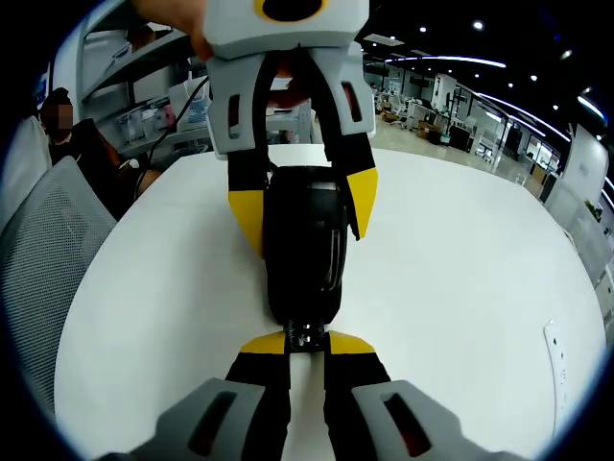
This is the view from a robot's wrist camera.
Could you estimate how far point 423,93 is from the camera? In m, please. 3.790 metres or so.
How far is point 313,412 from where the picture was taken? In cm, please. Somewhere near 8.8 centimetres.
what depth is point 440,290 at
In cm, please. Somewhere near 15.1 centimetres.
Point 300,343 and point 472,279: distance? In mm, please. 181 millimetres or so.
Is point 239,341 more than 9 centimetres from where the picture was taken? yes
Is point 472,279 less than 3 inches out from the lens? no
